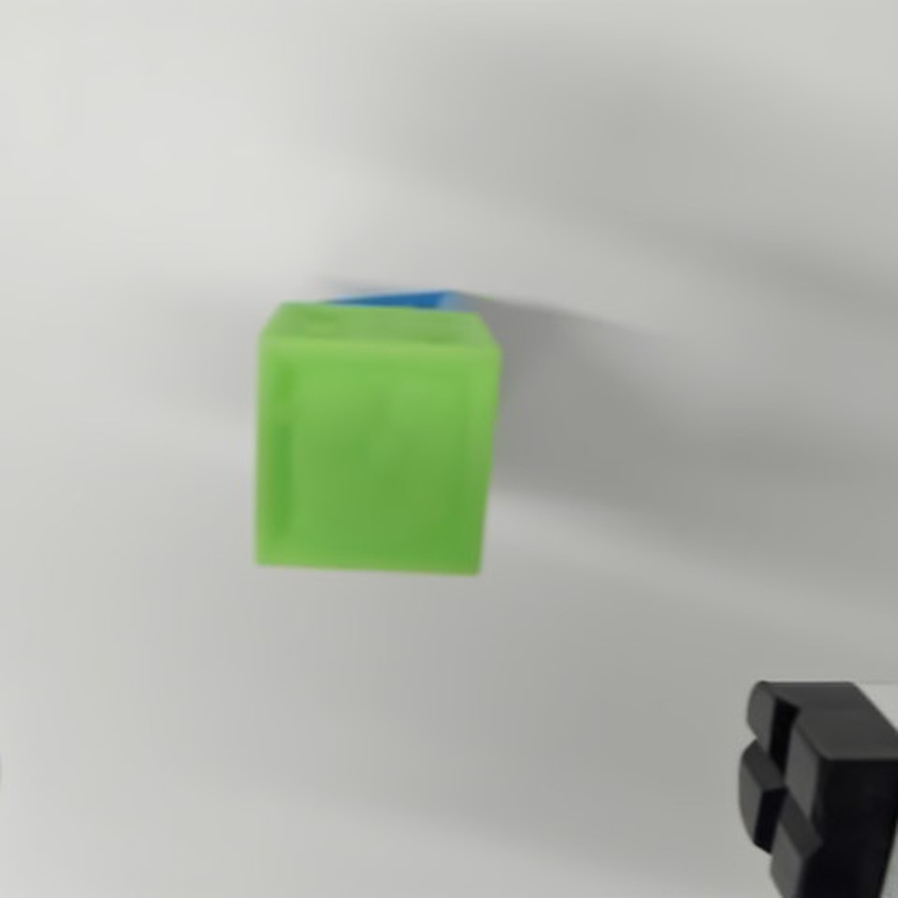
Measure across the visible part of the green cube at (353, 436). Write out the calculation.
Real size ≈ 5.2 cm
Endpoints: (258, 432), (493, 444)
Size in pixels = √((493 - 258)² + (444 - 432)²) = 235 px
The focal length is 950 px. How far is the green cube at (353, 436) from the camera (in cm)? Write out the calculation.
Depth = focal length · real size / size in pixels = 950 · 5.2 / 235 = 21.0 cm
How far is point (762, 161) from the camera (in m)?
0.295
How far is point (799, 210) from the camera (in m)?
0.299
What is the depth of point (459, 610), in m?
0.339
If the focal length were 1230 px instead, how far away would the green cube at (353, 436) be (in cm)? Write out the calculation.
Depth = focal length · real size / size in pixels = 1230 · 5.2 / 235 = 27.2 cm
